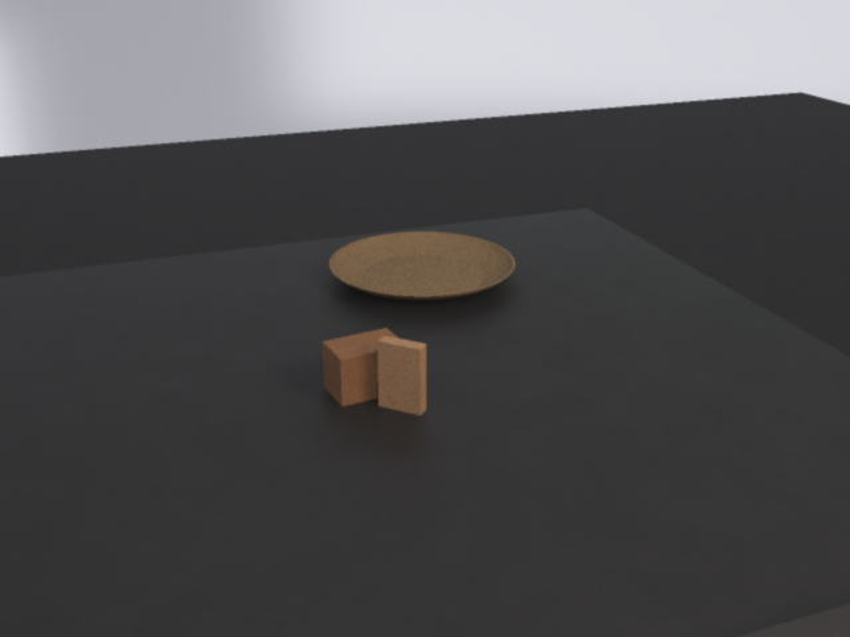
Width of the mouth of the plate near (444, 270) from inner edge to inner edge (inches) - 9 inches
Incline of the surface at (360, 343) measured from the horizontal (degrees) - 0°
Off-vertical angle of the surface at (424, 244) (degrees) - 65°
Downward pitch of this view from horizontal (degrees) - 24°
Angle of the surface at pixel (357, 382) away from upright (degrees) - 0°
